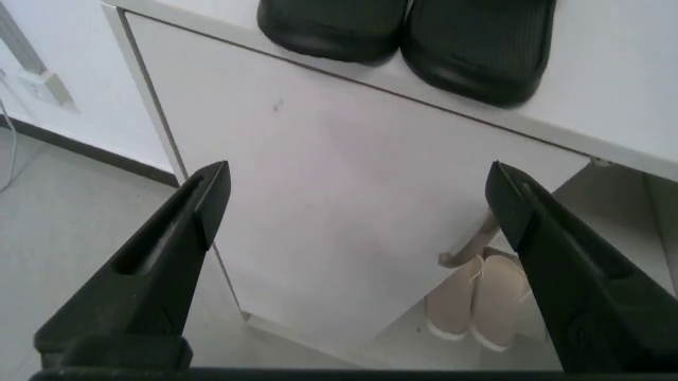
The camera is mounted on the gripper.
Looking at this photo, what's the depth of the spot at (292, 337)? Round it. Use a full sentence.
The depth of the spot at (292, 337) is 75cm.

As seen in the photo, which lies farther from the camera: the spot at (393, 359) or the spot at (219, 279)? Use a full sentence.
Out of the spot at (393, 359) and the spot at (219, 279), the one further from the camera is the spot at (219, 279).

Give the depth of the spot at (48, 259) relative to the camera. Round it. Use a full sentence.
The distance from the camera to the spot at (48, 259) is 81cm.

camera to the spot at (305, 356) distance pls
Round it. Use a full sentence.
Relative to the camera, the spot at (305, 356) sits at a depth of 74cm.

